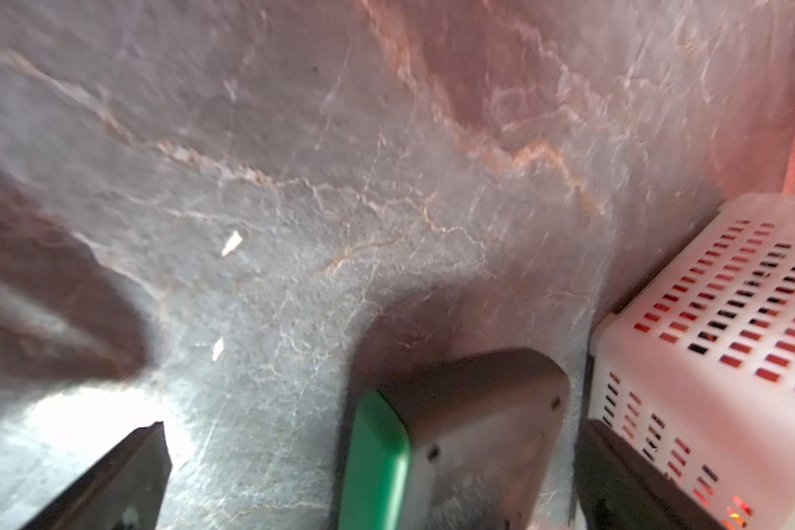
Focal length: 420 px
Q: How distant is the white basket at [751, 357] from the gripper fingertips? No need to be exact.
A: 21 cm.
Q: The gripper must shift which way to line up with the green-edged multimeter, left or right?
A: Right.
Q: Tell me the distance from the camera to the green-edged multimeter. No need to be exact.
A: 13 cm.
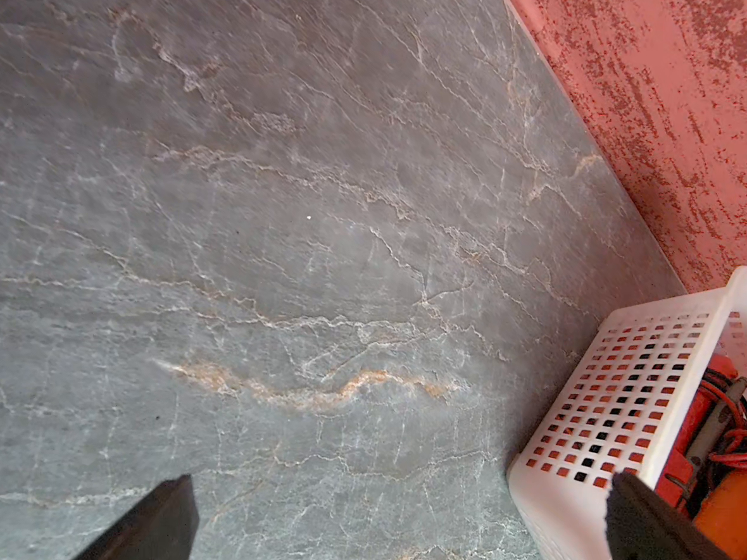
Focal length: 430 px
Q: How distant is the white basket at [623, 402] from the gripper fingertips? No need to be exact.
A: 26 cm.
